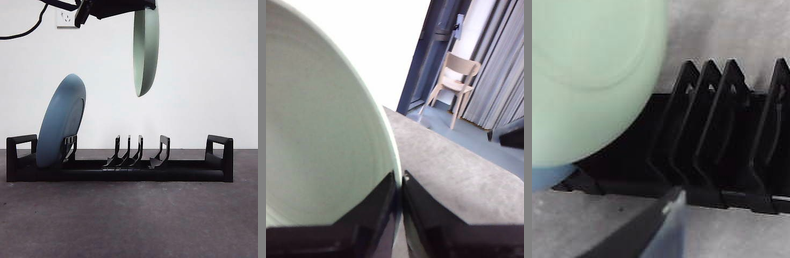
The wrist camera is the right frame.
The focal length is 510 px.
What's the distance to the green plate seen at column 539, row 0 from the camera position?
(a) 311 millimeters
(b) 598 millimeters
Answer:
(a)
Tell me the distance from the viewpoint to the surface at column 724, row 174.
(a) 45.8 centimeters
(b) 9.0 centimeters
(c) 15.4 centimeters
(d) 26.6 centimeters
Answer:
(a)
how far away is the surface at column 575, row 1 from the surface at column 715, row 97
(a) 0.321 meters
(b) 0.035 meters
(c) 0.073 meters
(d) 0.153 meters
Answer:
(d)
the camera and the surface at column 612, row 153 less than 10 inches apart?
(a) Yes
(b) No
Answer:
(b)
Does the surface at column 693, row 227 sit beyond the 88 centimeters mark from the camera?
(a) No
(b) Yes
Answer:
(a)
